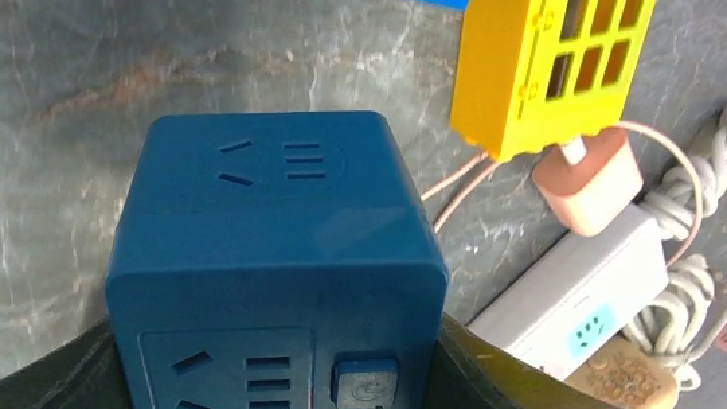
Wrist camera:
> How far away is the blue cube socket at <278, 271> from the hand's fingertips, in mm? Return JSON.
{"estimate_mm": 52}
